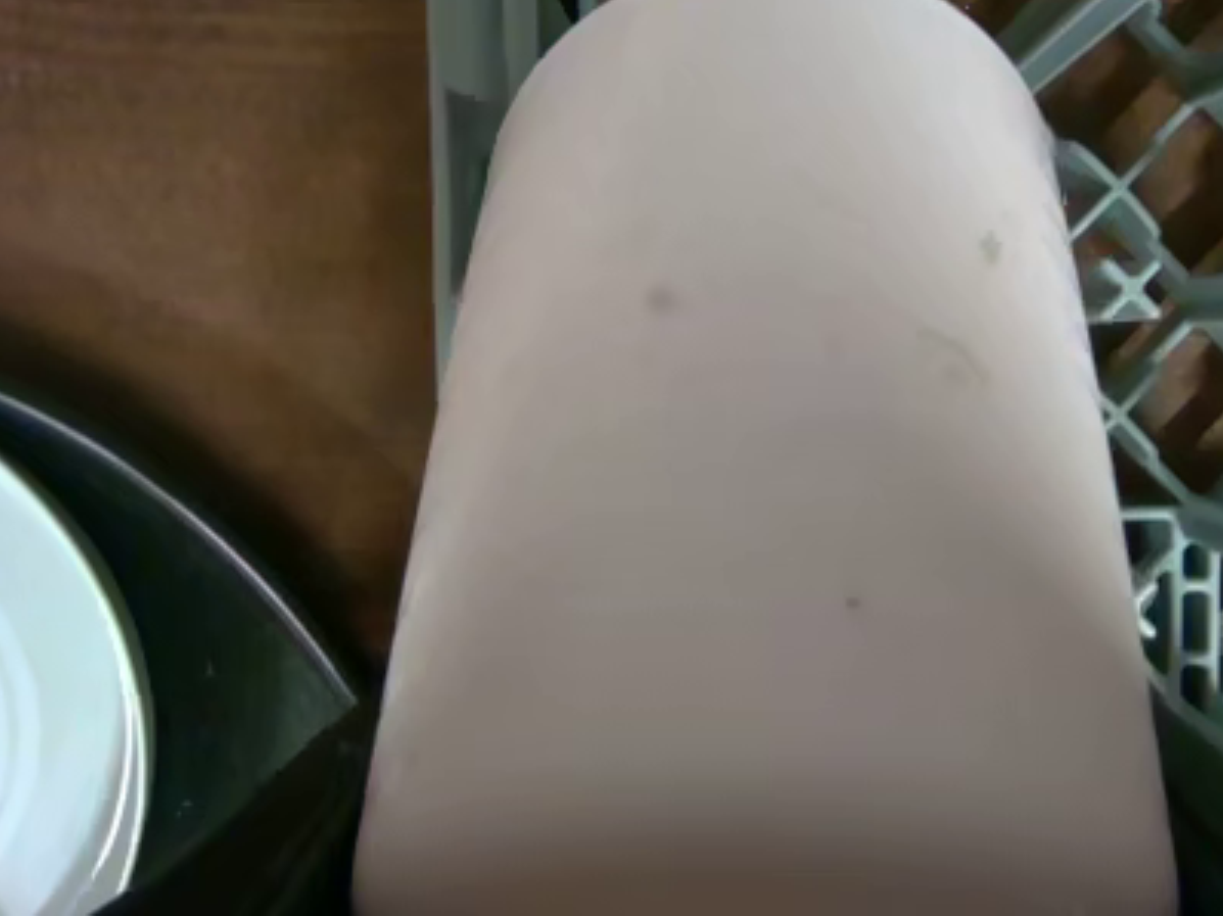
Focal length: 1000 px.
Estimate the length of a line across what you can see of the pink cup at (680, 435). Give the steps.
True size ~ 6.3 cm
Endpoints: (433, 435), (1104, 435)
Size in pixels = 1104 - 433 = 671 px
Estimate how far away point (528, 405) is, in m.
0.084
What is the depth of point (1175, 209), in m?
0.253
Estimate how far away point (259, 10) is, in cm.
24.8
